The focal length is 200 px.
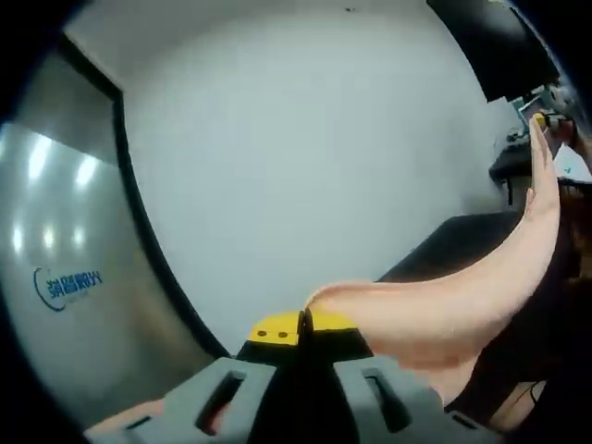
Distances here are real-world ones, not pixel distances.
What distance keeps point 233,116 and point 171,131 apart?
30.2 centimetres

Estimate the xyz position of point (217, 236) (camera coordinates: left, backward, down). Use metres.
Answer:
(0.313, -0.696, 0.048)

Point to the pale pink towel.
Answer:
(444, 310)

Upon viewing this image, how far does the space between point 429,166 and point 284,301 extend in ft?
3.14

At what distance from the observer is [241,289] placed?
70.3cm

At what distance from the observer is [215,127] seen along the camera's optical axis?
27.61 inches

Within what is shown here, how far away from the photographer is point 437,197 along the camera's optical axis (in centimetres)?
83.4

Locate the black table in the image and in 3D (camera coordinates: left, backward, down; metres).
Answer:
[453,242], at (-0.622, -0.613, 0.078)

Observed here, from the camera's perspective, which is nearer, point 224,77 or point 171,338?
point 171,338

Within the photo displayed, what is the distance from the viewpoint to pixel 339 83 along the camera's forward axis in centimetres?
77.0

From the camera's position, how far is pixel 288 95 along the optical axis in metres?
0.74

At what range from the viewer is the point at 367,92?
785mm

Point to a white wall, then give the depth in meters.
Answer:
[305,157], 0.750 meters

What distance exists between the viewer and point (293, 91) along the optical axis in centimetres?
74.8

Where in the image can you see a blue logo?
[69,287]

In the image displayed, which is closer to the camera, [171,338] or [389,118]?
[171,338]

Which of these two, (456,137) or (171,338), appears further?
(456,137)

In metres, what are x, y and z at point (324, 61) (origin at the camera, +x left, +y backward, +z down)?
(-0.125, -0.762, -0.852)

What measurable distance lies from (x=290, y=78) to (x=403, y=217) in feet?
2.77

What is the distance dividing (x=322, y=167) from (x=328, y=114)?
0.27m

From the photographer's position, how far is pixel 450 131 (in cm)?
85.2
